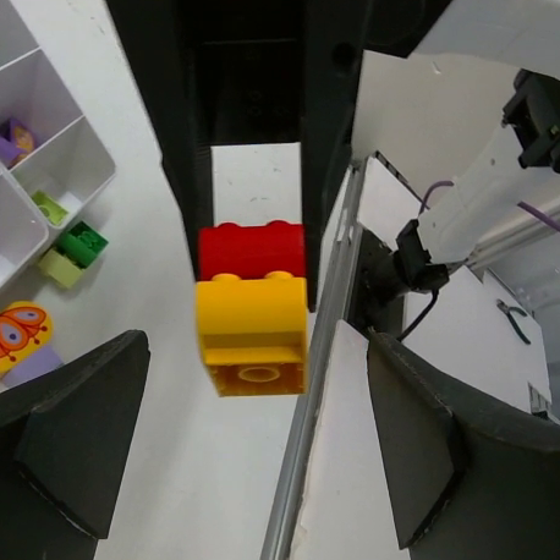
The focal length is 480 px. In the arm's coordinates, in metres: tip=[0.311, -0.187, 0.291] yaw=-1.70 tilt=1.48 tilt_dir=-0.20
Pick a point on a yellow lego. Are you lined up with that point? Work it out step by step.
Yellow lego: at (252, 334)
Spot straight below the gripper: (254, 343)
Gap right in the picture ≈ -0.008 m
Gap up in the picture ≈ -0.005 m
Picture right, in the arm's axes = (cos(yaw), sin(yaw)) = (cos(-1.70), sin(-1.70)) = (-0.129, -0.992)
Picture up, in the arm's axes = (-sin(yaw), cos(yaw)) = (0.992, -0.129)
Move = gap right × picture right + gap up × picture up = -0.008 × (-0.129, -0.992) + (-0.005) × (0.992, -0.129) = (-0.004, 0.009) m
New position = tip + move = (0.311, -0.187) + (-0.004, 0.009) = (0.307, -0.178) m
Length of the move = √((-0.004)² + 0.009²) = 0.010 m
Lined up (within 0.02 m)? 0.010 < 0.02, so yes
